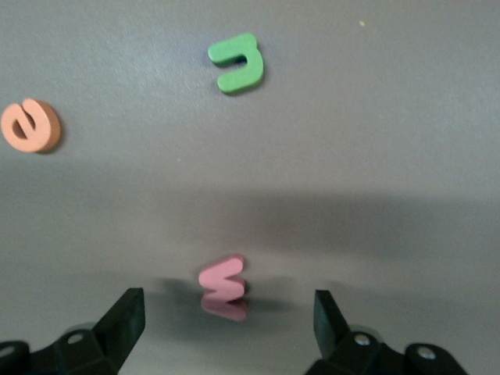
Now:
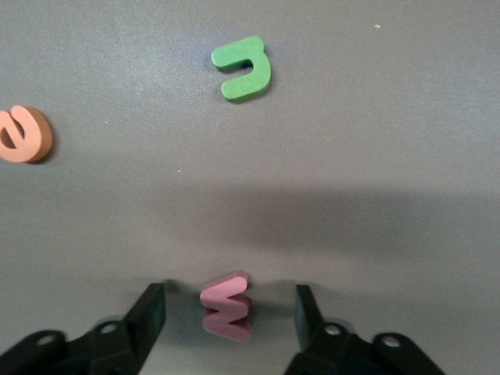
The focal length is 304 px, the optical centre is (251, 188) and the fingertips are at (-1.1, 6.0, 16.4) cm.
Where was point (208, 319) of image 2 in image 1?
[206, 298]
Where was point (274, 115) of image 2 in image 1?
[267, 106]
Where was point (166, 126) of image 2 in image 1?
[166, 118]
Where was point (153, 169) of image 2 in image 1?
[154, 158]
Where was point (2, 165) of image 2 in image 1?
[14, 154]
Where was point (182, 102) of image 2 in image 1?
[181, 95]
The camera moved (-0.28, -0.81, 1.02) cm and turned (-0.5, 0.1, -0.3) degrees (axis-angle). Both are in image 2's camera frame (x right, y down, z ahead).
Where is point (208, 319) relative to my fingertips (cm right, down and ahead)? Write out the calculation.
Same point in image 1: (206, 298)
Lens distortion: small
Without the rotation = (206, 298) rotated by (0.5, -0.1, 0.3) degrees = (205, 295)
Shift in y = 295 - 319 = -24 px
Pixels from centre = 295 - 188 = 107 px
Depth = (focal length * move down - pixels from centre * move ahead) / shift = (304 * (-0.81) - 107 * 1.02) / (-24) = (-246.24 - 109.14) / (-24) = -355.38 / (-24) = 14.8 cm
Right of the camera = (x - centre x) * depth / focal length = (208 - 251) * 14.8 / 304 = -2.1 cm
Down from the camera = (y - centre y) * depth / focal length = (319 - 188) * 14.8 / 304 = 6.4 cm
Offset = (right, down, depth) - fingertips = (-2.1, 6.4, 14.8) - (-1.1, 6.0, 16.4) = (-1.0, 0.4, -1.6) cm
Would closing now pinch that exact spot? yes
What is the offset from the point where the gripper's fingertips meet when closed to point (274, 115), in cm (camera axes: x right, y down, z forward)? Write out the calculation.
Same point in image 1: (267, 106)
Lens distortion: small, but the parallax is too slight for a reliable depth
Depth ≈ 14.4 cm
Right of the camera = (x - centre x) * depth / focal length = (274 - 251) * 14.4 / 304 = 1.1 cm
Down from the camera = (y - centre y) * depth / focal length = (115 - 188) * 14.4 / 304 = -3.5 cm
Offset = (right, down, depth) - fingertips = (1.1, -3.5, 14.4) - (-1.1, 6.0, 16.4) = (2.2, -9.5, -2.0) cm
Would closing now pinch that exact spot? no
